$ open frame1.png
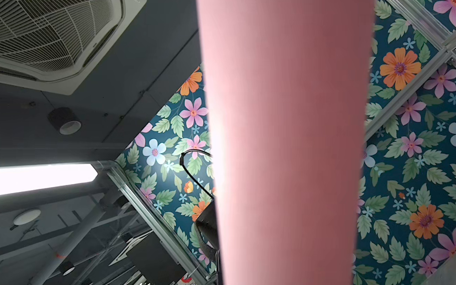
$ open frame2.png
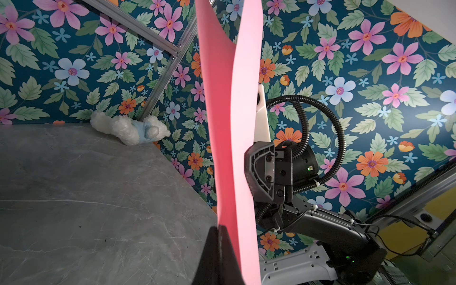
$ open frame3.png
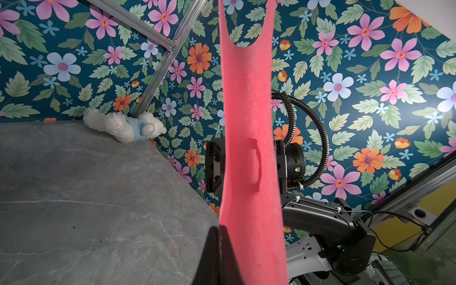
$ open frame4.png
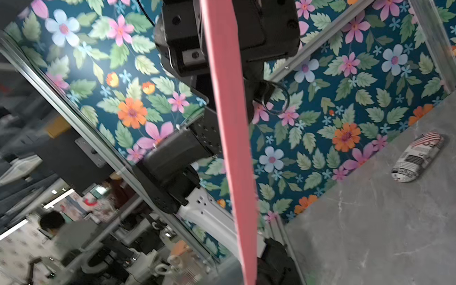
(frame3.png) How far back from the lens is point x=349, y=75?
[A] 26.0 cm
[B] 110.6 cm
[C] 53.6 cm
[C]
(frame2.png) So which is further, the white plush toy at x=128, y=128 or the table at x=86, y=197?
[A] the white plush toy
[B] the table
[A]
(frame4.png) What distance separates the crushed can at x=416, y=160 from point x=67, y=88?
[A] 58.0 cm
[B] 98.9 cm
[B]
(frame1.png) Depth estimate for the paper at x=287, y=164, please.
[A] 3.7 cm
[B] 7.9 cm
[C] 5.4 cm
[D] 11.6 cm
[C]
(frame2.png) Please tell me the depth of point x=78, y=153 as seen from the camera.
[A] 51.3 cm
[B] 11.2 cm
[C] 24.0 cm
[A]
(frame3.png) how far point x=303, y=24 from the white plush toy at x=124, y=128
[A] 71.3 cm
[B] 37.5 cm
[A]
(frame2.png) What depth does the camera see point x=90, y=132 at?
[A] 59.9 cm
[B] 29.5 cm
[A]
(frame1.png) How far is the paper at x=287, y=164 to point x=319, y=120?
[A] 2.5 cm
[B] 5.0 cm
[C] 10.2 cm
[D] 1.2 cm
[D]
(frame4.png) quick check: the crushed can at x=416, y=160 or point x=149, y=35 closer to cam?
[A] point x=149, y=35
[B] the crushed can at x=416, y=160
[B]
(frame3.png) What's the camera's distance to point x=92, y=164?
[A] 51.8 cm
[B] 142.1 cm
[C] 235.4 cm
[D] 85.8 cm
[A]
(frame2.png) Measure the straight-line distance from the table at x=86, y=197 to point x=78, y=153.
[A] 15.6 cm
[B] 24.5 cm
[A]
